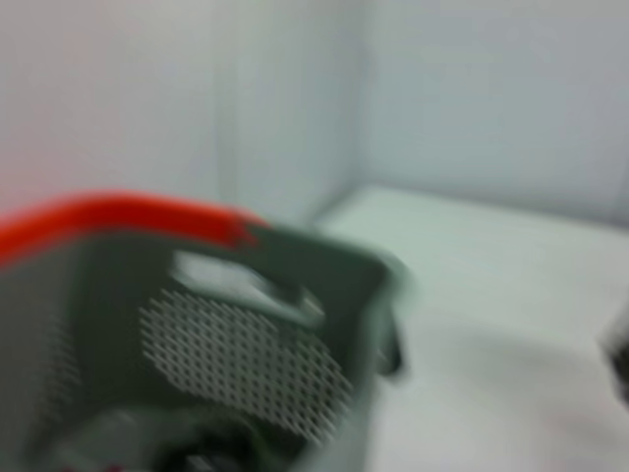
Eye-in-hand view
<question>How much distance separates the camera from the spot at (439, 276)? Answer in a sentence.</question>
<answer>The depth is 751 mm.</answer>
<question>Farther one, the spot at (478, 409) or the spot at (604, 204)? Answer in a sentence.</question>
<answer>The spot at (604, 204) is the more distant one.</answer>
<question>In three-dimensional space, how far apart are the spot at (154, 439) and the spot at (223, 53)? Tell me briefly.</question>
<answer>Estimated: 370 mm.</answer>
